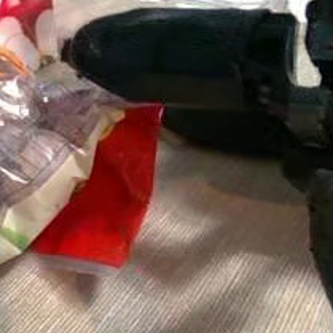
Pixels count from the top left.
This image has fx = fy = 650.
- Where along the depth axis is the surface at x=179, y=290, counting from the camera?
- That's 19.9 cm.
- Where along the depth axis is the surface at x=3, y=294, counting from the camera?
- That's 19.4 cm.
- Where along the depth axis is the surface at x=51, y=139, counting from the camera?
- That's 20.2 cm.
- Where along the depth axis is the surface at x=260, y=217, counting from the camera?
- That's 23.1 cm.
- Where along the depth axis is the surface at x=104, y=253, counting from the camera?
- That's 20.7 cm.
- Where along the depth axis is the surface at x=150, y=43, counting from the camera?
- That's 19.3 cm.
